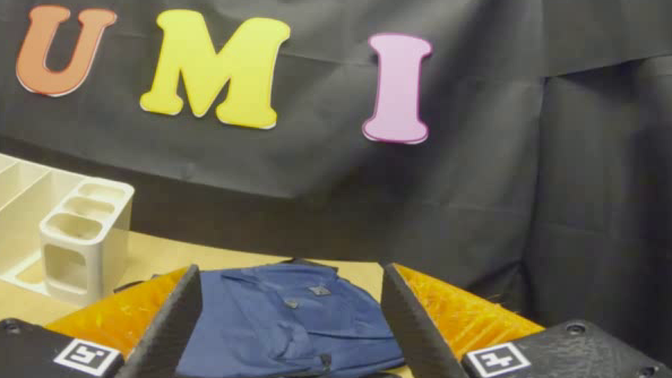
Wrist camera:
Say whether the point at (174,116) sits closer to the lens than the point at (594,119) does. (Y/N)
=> N
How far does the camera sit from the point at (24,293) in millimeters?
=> approximately 404 mm
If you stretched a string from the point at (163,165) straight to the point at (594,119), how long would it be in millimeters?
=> approximately 985 mm
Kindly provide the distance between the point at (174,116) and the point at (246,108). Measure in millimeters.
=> approximately 179 mm
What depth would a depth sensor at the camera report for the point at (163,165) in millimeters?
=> approximately 821 mm
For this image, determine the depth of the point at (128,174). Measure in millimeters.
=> approximately 812 mm
